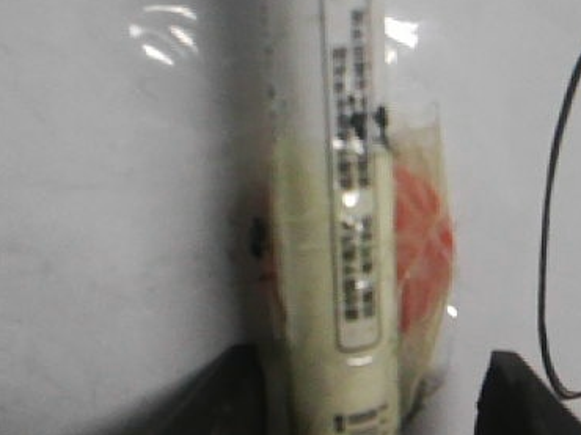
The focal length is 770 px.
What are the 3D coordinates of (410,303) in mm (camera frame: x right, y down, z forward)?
(18, 13, 116)

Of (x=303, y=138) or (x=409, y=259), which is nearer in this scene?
(x=303, y=138)

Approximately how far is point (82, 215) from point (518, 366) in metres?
0.063

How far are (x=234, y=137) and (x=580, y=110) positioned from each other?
5.6 cm

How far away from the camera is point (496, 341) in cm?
12.8

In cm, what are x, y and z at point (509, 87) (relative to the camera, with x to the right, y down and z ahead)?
(3.3, -2.0, 11.5)

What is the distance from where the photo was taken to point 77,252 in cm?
10.9

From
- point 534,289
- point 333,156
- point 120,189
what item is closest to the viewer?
point 333,156

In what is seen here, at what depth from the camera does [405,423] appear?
0.128 metres

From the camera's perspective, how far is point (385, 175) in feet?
0.294

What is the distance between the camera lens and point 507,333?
12.8 centimetres

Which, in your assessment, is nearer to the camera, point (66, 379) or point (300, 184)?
point (300, 184)

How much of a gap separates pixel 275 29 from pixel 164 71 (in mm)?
22

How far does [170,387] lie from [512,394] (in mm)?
49

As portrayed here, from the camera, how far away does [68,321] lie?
0.366 feet

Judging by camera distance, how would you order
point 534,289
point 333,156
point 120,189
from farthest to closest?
point 534,289 > point 120,189 > point 333,156

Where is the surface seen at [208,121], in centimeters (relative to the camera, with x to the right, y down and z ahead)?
(-1.1, -1.3, 10.3)

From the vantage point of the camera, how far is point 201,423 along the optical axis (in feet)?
0.296

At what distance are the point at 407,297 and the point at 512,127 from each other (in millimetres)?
31

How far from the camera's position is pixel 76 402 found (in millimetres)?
115

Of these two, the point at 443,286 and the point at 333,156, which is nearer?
the point at 333,156

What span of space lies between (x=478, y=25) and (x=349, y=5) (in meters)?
0.037

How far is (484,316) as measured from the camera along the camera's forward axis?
0.413 ft
